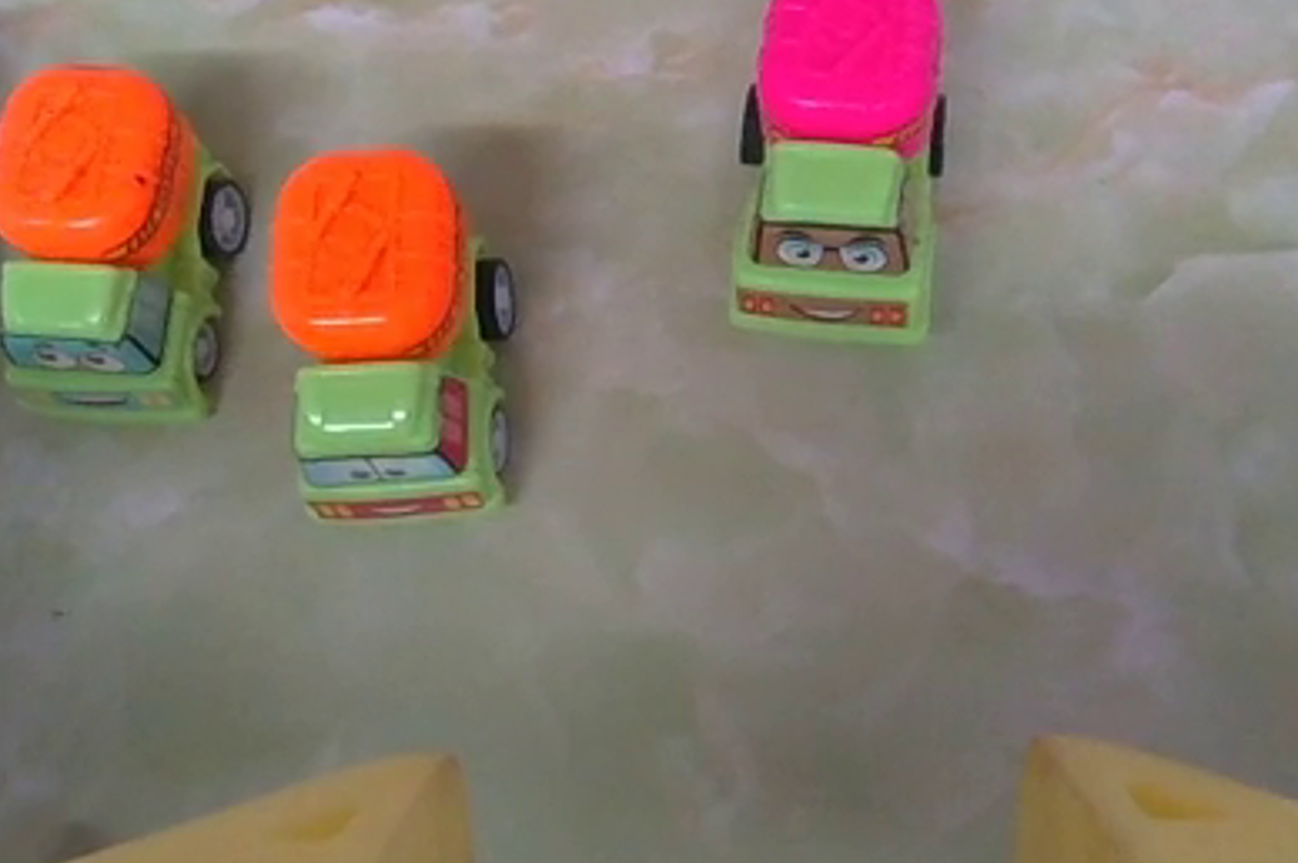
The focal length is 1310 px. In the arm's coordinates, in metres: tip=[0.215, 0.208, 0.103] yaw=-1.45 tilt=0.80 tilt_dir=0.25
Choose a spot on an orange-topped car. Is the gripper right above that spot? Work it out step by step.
Orange-topped car: at (386, 282)
Spot straight below the gripper: (832, 795)
Error right in the image ≈ -0.055 m
Error up in the image ≈ 0.065 m
Image right, in the arm's axes = (cos(yaw), sin(yaw)) = (cos(-1.45), sin(-1.45)) = (0.121, -0.993)
Image up, in the arm's axes = (-sin(yaw), cos(yaw)) = (0.993, 0.121)
Move = error right × image right + error up × image up = -0.055 × (0.121, -0.993) + 0.065 × (0.993, 0.121) = (0.058, 0.062) m
New position = tip + move = (0.215, 0.208) + (0.058, 0.062) = (0.273, 0.270) m
Length of the move = √(0.058² + 0.062²) = 0.085 m
Lined up (within 0.02 m)? 0.085 ≥ 0.02, so no
